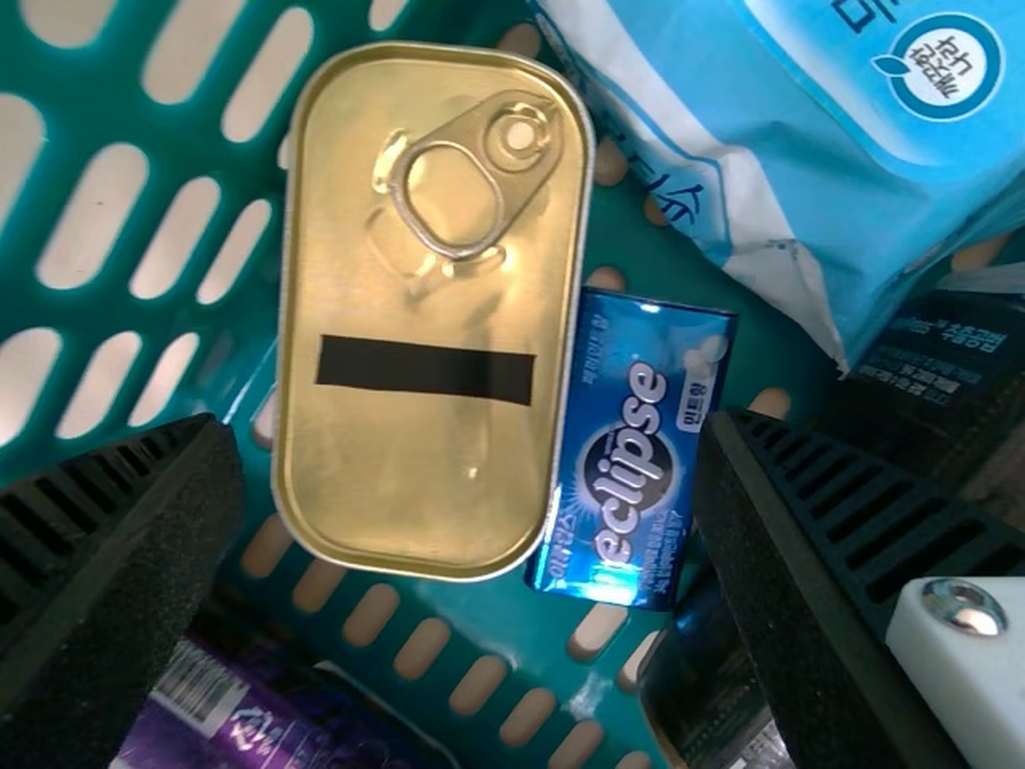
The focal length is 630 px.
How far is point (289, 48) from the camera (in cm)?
11.1
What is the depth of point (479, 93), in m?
0.115
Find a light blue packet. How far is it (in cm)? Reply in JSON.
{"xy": [830, 144], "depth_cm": 12.0}
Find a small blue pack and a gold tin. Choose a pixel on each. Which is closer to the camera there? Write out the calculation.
Small blue pack: at (649, 359), depth ≈ 14.5 cm
Gold tin: at (439, 183), depth ≈ 11.7 cm
Compare the depths: 11.7 < 14.5
Closer: gold tin
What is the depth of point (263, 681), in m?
0.144
